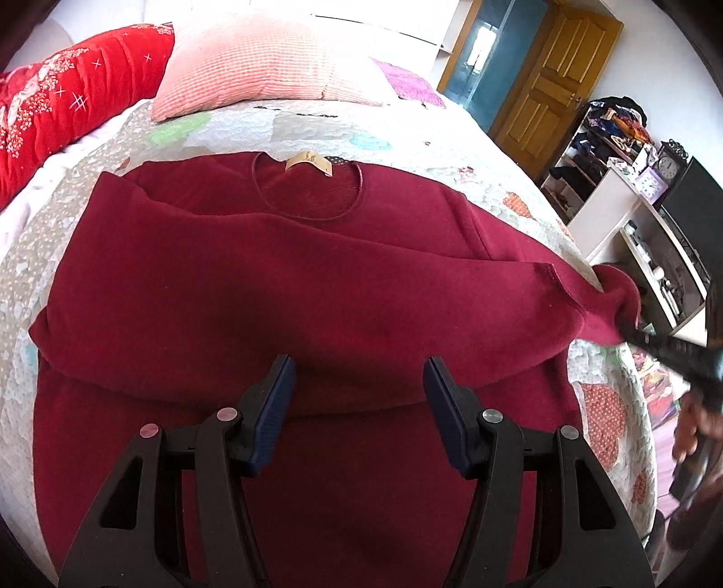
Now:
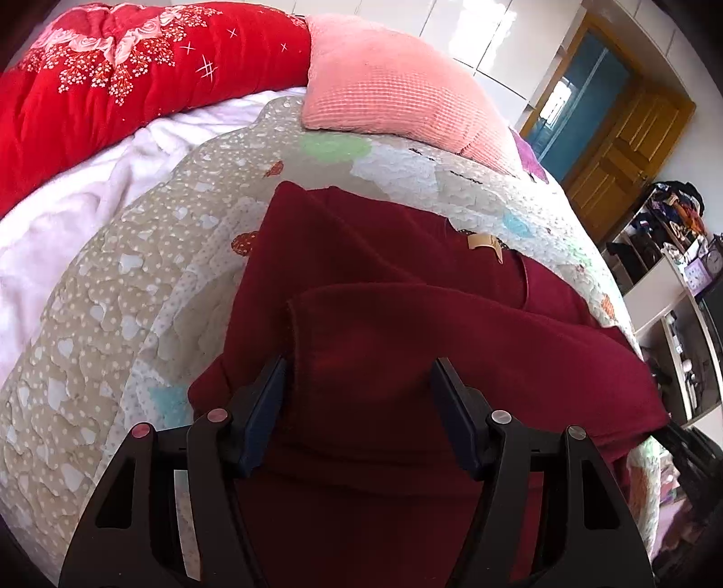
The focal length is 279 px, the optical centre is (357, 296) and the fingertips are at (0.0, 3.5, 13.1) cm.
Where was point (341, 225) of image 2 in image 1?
[132, 192]
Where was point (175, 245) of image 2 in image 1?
[46, 246]
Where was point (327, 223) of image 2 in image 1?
[122, 194]
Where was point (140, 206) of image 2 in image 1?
[29, 227]
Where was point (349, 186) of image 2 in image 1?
[173, 156]
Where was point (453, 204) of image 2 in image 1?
[287, 140]
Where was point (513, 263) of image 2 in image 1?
[348, 174]
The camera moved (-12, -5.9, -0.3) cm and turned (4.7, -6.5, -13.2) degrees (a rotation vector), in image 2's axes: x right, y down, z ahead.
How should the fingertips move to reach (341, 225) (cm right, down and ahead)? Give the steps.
Match in image 1: (132, 192)
Lens distortion: too large to triangulate
Depth by eye ≈ 16.9 cm
Right of the camera = (x - centre x) · depth / focal length = (341 - 357) · 16.9 / 279 = -1.0 cm
Down from the camera = (y - centre y) · depth / focal length = (225 - 296) · 16.9 / 279 = -4.3 cm
Offset = (right, down, depth) - fingertips = (-1.0, -4.3, 16.9) - (0.0, 3.5, 13.1) = (-1.0, -7.8, 3.8) cm
Would the fingertips close on that exact spot? no
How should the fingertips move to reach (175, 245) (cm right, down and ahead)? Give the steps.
Match in image 1: (46, 246)
Lens distortion: too large to triangulate
Depth by eye ≈ 15.9 cm
Right of the camera ≈ -12.4 cm
Down from the camera ≈ -3.4 cm
Offset = (right, down, depth) - fingertips = (-12.4, -3.4, 15.9) - (0.0, 3.5, 13.1) = (-12.4, -6.9, 2.8) cm
Would the fingertips close on that exact spot? no
